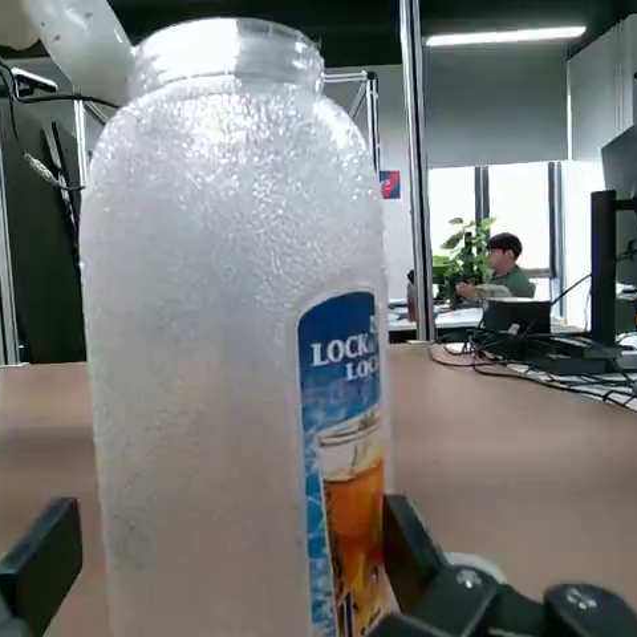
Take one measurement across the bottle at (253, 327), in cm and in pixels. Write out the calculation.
True size ≈ 7.7 cm
Endpoints: (87, 331), (385, 325)
Size in pixels = √((385 - 87)² + (331 - 325)²) = 298 px
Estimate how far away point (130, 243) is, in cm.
11.8
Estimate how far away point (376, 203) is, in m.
0.136
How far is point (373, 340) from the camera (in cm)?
13.1
